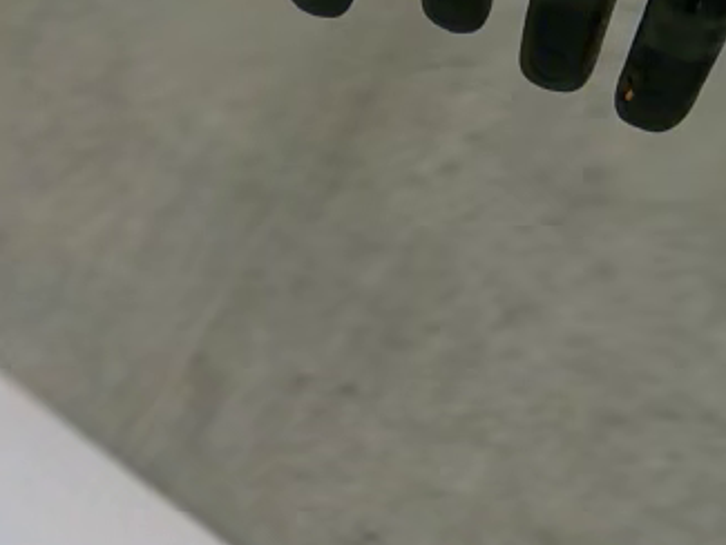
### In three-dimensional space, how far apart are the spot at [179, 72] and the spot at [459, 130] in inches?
9 inches

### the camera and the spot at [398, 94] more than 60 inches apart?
No

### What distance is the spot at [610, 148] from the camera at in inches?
26 inches

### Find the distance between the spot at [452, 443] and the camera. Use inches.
27 inches

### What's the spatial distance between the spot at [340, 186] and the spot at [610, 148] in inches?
8 inches

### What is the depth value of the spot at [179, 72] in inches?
29 inches

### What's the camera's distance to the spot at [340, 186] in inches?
27 inches

